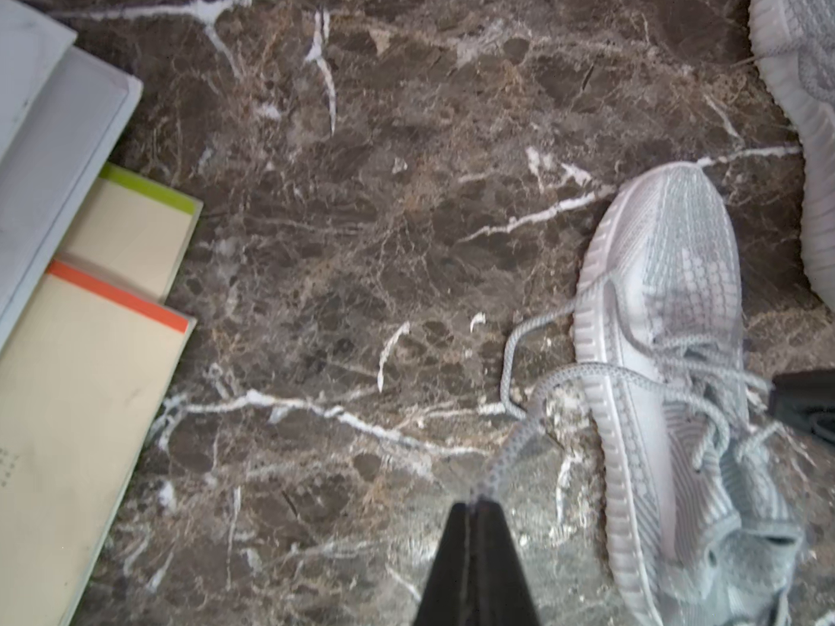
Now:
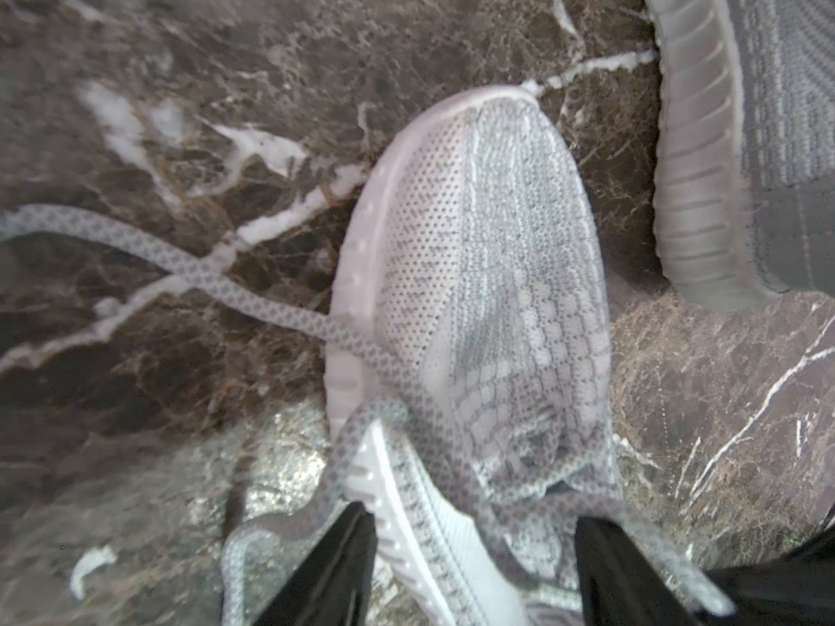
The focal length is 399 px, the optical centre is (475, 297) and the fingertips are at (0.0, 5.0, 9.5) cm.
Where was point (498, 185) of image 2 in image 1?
[677, 205]
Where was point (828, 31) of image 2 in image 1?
out of view
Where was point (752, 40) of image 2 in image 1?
out of view
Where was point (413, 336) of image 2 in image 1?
[624, 261]
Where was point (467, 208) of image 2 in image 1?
[660, 209]
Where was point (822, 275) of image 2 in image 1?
out of view
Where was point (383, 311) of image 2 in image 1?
[613, 249]
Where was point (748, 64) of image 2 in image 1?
out of view
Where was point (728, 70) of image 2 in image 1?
out of view
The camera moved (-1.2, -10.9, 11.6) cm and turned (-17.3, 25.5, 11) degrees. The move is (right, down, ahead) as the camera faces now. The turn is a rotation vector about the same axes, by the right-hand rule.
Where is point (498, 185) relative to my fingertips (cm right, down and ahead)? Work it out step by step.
Same point in image 1: (677, 205)
Lens distortion: small, but non-square pixels can throw off triangulation
Depth by eye ≈ 10.7 cm
Right of the camera ≈ 0.6 cm
Down from the camera ≈ -2.8 cm
Offset = (right, down, depth) - fingertips = (0.6, -2.8, 10.7) - (0.0, 5.0, 9.5) = (0.6, -7.8, 1.2) cm
Between the fingers? no
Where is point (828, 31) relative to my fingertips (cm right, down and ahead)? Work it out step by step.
Same point in image 1: out of view, so can't triangulate
Depth by eye ≈ 11.7 cm
Right of the camera ≈ 10.4 cm
Down from the camera ≈ -7.3 cm
Offset = (right, down, depth) - fingertips = (10.4, -7.3, 11.7) - (0.0, 5.0, 9.5) = (10.4, -12.3, 2.2) cm
Between the fingers? no
